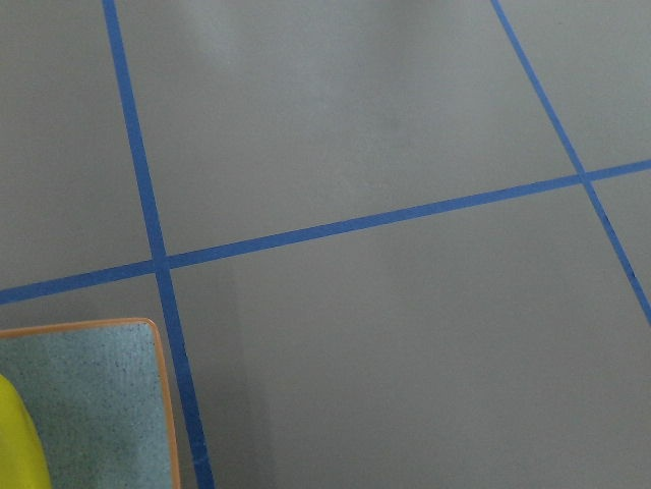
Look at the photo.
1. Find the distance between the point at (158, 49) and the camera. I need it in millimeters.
Roughly 407 mm
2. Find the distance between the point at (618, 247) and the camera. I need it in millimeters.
Roughly 450 mm
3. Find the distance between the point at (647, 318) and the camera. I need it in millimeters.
Roughly 431 mm
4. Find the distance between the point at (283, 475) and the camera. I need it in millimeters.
Roughly 321 mm
